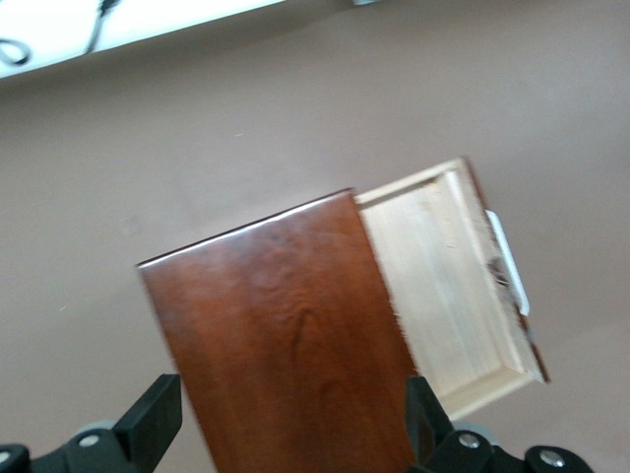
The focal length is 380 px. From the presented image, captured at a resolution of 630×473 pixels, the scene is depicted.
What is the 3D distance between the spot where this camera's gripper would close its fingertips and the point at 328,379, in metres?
0.29

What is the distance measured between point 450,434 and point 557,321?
2.355ft

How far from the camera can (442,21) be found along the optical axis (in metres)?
0.67

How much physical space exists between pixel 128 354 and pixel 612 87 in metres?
0.98

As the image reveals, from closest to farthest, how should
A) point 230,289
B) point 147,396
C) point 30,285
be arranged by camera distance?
1. point 147,396
2. point 230,289
3. point 30,285

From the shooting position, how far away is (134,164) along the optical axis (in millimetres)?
614

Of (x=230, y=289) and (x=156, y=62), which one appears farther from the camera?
(x=156, y=62)

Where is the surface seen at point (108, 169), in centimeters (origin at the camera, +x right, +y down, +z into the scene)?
(-33.7, -11.4, 60.9)

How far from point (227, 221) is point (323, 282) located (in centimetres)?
26.0

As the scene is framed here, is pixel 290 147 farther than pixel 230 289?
Yes

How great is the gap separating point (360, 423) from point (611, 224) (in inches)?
24.28

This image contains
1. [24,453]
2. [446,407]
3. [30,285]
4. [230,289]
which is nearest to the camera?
[24,453]

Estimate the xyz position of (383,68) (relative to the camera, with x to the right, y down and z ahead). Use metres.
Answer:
(0.114, -0.300, 0.662)

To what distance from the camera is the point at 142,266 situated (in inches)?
16.43

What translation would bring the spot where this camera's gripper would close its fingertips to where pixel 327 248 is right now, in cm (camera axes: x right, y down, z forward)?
(2.1, -5.3, 27.5)

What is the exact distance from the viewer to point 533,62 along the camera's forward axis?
27.25 inches

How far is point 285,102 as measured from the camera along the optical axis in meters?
0.64

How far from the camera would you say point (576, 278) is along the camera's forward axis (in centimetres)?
70.0

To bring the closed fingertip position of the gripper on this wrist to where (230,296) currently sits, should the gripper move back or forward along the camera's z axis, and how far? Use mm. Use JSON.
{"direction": "forward", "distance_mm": 262}

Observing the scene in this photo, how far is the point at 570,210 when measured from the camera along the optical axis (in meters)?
0.70

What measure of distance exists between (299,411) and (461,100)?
22.74 inches

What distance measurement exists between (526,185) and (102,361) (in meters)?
0.78

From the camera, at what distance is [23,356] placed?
0.59 m

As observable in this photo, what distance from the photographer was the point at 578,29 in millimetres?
703

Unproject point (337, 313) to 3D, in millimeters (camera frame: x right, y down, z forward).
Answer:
(22, 84, 440)

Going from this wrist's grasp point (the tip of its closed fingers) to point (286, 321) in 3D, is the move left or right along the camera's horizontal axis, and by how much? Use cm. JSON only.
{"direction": "left", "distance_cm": 2.5}

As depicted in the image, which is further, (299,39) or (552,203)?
(552,203)
